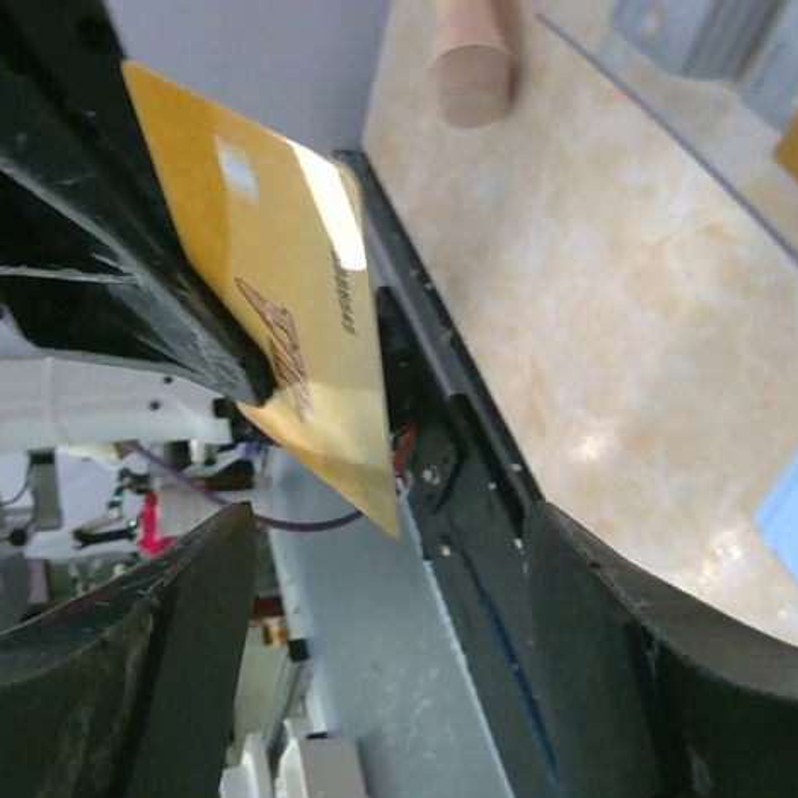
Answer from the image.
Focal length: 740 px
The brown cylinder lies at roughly 41.7 cm from the camera.
